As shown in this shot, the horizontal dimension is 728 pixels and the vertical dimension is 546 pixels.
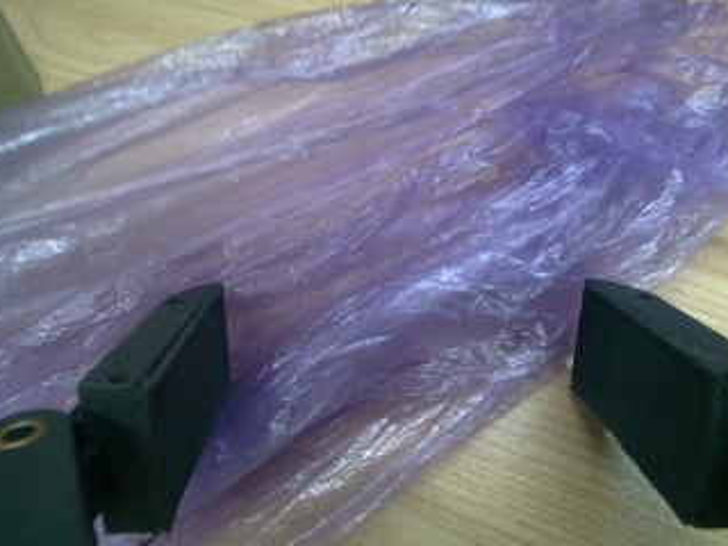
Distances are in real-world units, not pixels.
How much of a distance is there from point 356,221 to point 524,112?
6.1 centimetres

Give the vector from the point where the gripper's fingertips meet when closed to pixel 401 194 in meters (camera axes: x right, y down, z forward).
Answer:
(0.002, -0.025, 0.003)

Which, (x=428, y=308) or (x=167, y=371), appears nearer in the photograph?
(x=167, y=371)

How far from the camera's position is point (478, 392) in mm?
93

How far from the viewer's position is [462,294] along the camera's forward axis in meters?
0.096

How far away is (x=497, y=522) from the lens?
9.2 cm

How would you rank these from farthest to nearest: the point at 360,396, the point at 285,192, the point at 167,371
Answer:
the point at 285,192
the point at 360,396
the point at 167,371

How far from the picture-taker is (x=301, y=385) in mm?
89

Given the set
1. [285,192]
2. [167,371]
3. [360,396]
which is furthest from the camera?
[285,192]

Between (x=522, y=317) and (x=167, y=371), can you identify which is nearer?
(x=167, y=371)

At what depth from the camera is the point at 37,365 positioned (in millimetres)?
94

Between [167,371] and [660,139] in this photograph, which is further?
[660,139]

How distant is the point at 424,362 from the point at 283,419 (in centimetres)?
2.8

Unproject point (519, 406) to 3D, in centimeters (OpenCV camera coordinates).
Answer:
(3.2, 2.7, 10.2)

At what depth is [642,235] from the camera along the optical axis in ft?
0.340

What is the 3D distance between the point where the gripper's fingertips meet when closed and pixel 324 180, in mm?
34

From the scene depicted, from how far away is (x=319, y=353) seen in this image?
0.302ft

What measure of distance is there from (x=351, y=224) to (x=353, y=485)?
54 millimetres

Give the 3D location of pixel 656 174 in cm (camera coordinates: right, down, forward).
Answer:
(6.6, -2.2, 11.2)

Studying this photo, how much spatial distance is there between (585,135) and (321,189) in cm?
6.7

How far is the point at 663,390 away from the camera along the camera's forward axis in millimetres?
68

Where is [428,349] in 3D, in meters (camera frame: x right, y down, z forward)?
(0.012, 0.014, 0.094)

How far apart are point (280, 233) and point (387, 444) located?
4.9 centimetres

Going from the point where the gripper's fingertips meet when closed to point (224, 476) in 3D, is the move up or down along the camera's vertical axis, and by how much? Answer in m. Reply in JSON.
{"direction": "down", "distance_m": 0.028}

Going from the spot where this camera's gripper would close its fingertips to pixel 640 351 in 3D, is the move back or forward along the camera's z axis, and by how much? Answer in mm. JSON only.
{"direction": "back", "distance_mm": 40}

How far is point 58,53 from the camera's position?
0.173 metres

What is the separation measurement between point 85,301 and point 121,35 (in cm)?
12.3
